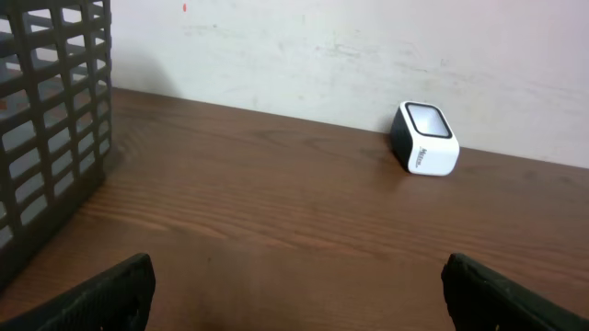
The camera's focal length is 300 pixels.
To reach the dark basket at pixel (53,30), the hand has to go left.
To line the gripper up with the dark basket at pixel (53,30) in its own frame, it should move 17 cm to the left and 7 cm up.
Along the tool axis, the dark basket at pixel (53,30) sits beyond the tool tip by 15 cm.
